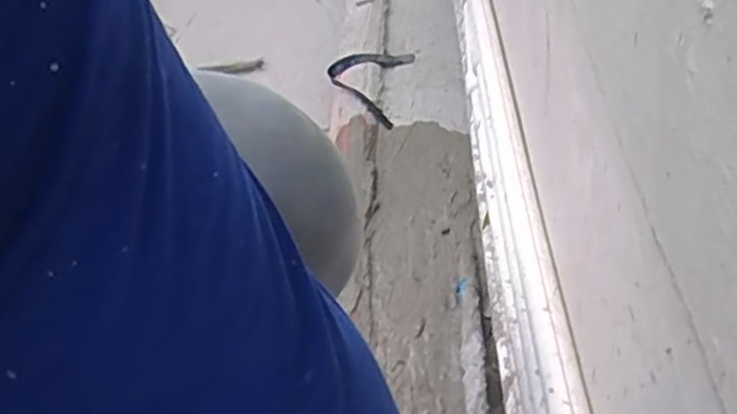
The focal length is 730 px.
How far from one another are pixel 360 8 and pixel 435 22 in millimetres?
145

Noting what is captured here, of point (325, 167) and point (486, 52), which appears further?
point (486, 52)

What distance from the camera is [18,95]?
17.8 centimetres

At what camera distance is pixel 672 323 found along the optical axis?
27.7 centimetres

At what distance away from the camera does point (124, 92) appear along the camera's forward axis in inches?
8.04

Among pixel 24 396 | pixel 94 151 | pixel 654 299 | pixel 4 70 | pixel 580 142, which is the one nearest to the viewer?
pixel 4 70

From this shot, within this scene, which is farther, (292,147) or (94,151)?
(292,147)

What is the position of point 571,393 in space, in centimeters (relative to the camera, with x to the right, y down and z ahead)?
(11.9, 10.9, 42.1)

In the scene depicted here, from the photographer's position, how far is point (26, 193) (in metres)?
0.187

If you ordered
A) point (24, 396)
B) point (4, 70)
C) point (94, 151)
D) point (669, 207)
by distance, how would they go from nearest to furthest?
1. point (4, 70)
2. point (94, 151)
3. point (24, 396)
4. point (669, 207)

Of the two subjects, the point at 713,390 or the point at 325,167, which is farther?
the point at 325,167

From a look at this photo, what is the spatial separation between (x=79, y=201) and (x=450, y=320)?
0.638m

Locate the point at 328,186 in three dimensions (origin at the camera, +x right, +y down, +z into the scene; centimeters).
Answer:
(-1.9, -1.1, 37.4)

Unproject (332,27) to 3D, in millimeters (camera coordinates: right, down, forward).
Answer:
(-62, -333, 1369)

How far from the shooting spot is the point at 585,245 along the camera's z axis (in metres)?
0.416

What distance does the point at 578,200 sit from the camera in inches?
16.98

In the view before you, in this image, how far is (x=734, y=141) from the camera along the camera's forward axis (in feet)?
0.623

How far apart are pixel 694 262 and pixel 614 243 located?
11.8 centimetres

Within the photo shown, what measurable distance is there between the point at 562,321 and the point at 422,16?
938 millimetres

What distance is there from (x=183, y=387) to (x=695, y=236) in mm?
175

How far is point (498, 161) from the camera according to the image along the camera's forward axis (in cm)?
64.7

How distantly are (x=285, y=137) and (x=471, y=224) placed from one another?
0.568 m

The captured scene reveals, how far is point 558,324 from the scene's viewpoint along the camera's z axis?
0.465m
